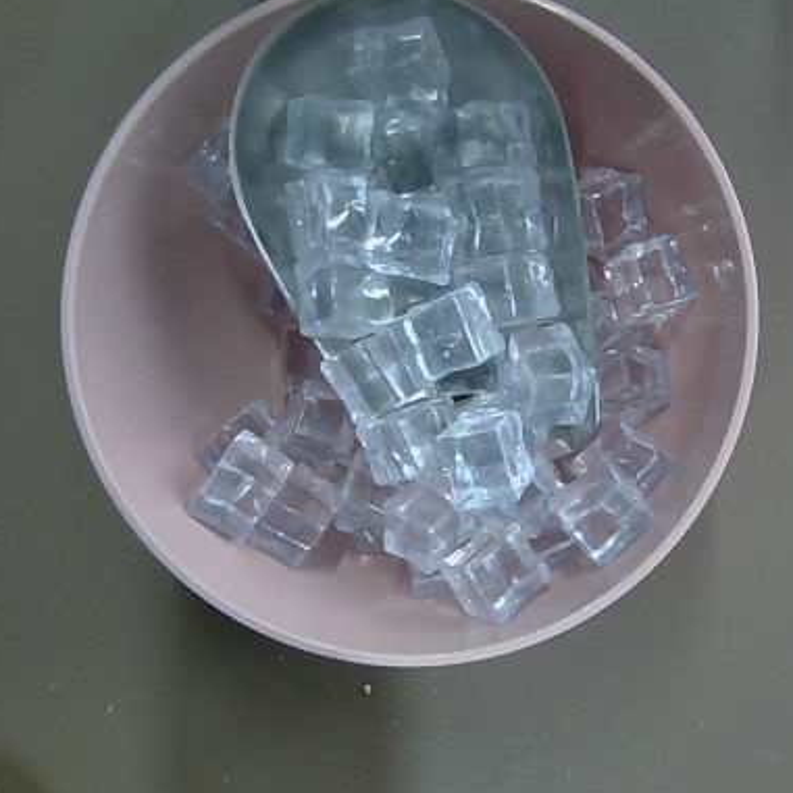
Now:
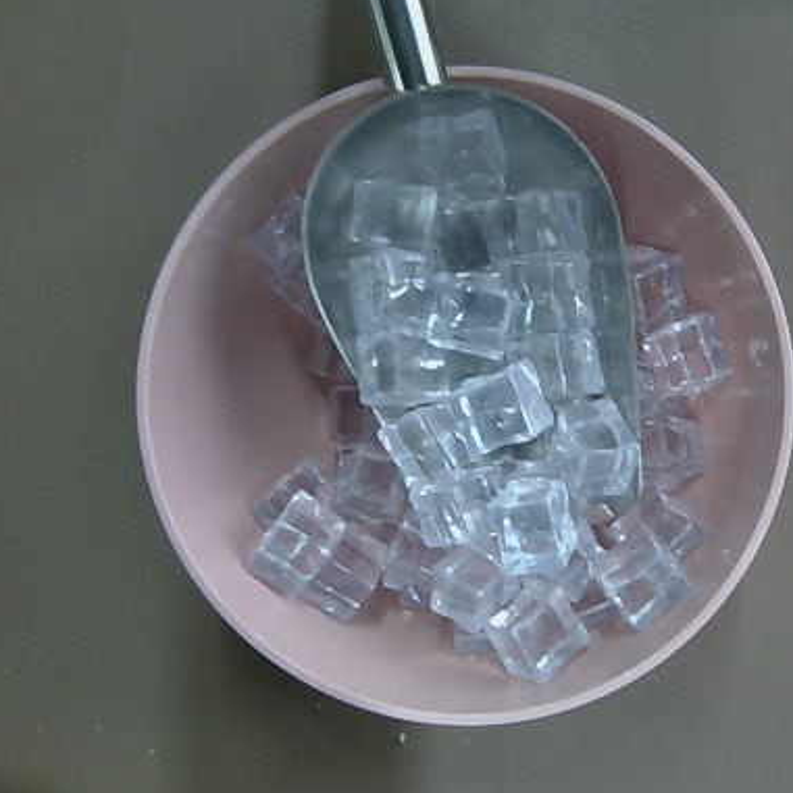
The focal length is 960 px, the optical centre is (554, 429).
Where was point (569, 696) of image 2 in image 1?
[527, 633]
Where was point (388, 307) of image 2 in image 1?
[326, 231]
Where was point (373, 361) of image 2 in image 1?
[313, 290]
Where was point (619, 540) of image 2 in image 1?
[580, 473]
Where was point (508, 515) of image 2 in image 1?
[459, 447]
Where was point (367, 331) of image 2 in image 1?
[305, 259]
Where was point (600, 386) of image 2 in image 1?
[554, 311]
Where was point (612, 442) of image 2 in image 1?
[567, 367]
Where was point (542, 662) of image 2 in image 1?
[500, 602]
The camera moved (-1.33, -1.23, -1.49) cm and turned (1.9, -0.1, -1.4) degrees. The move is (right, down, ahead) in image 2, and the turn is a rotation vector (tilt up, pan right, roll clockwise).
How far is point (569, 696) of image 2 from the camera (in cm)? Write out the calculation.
Same point in image 1: (527, 633)
Lens distortion: small
Corrected for the turn = (527, 633) rotated by (-1.9, 0.1, 1.4) degrees = (523, 666)
Disparity in x = 523 - 569 = -46 px
Pixels from centre = 523 - 554 = -31 px
Depth = (focal length * move right - pixels from centre * move ahead) / disparity = (960 * (-1.33) - (-31) * (-1.49)) / (-46) = (-1276.8 - 46.19) / (-46) = -1322.99 / (-46) = 28.8 cm
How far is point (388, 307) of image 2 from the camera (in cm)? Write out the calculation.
Same point in image 1: (326, 231)
Lens distortion: small
Corrected for the turn = (326, 231) rotated by (-1.9, 0.1, 1.4) degrees = (334, 259)
Disparity in x = 334 - 388 = -54 px
Pixels from centre = 334 - 554 = -220 px
Depth = (focal length * move right - pixels from centre * move ahead) / disparity = (960 * (-1.33) - (-220) * (-1.49)) / (-54) = (-1276.8 - 327.8) / (-54) = -1604.6 / (-54) = 29.7 cm
